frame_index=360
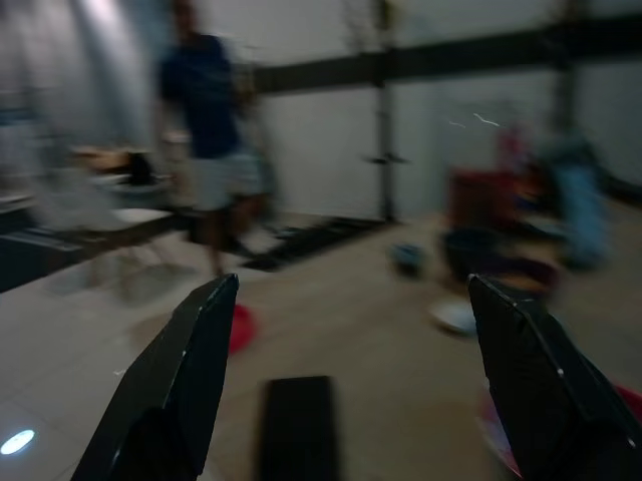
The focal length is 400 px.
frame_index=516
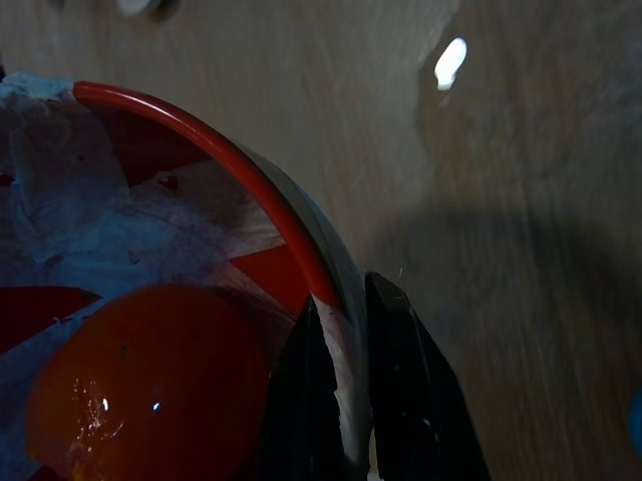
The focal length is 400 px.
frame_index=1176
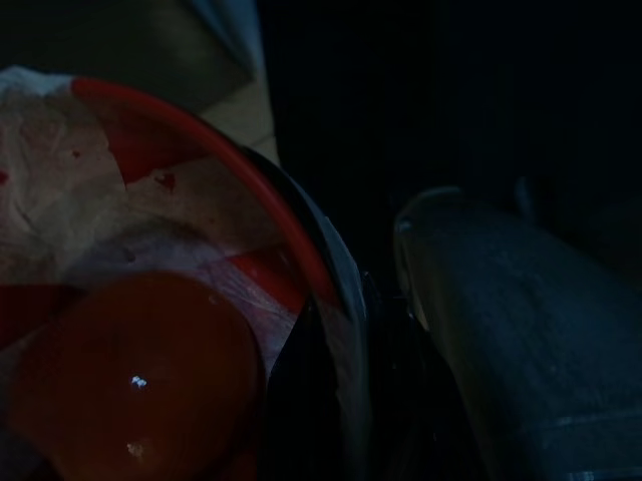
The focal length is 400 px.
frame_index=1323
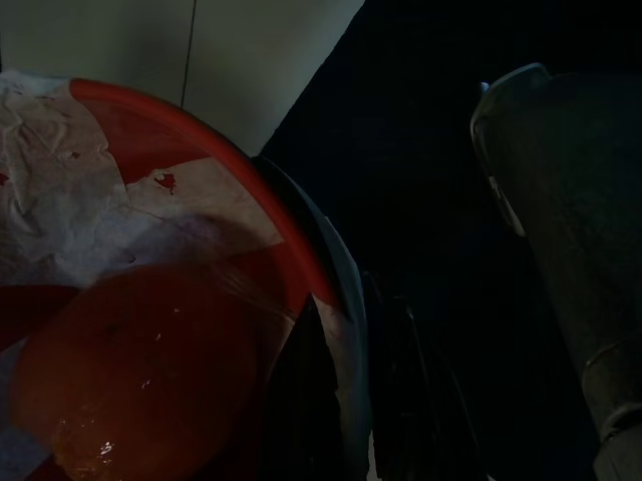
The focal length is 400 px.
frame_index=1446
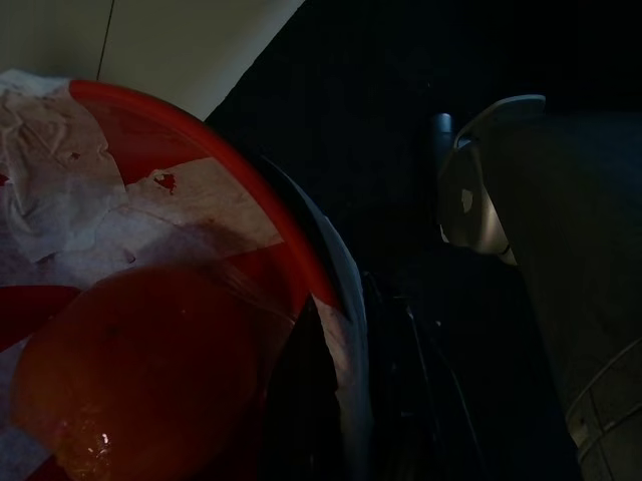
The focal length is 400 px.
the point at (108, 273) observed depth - 12.6 centimeters
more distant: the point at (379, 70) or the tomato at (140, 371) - the point at (379, 70)
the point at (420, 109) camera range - 58.6 centimeters
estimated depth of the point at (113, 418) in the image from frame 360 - 6.3 centimeters
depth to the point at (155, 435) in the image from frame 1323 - 9.9 centimeters
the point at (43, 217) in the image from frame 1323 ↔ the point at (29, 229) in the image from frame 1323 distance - 0.7 centimeters
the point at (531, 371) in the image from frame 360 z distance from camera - 7.6 centimeters
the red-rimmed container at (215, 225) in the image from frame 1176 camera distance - 12.1 centimeters
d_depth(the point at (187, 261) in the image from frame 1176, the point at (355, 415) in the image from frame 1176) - 6.3 centimeters
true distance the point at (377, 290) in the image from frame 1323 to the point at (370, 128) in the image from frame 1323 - 44.1 centimeters
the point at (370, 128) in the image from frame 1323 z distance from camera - 49.0 centimeters
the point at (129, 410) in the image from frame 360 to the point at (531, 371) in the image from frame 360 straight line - 7.2 centimeters
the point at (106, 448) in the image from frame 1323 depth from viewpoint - 9.6 centimeters
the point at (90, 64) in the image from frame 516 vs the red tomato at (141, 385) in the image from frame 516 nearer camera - the red tomato at (141, 385) in the image from frame 516
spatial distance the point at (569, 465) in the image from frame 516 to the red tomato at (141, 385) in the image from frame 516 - 16.5 centimeters
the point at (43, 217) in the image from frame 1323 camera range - 12.3 centimeters
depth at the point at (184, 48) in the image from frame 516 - 25.6 centimeters
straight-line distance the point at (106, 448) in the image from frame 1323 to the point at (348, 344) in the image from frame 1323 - 6.9 centimeters
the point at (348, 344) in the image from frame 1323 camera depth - 7.2 centimeters
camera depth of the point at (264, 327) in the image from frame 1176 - 12.6 centimeters
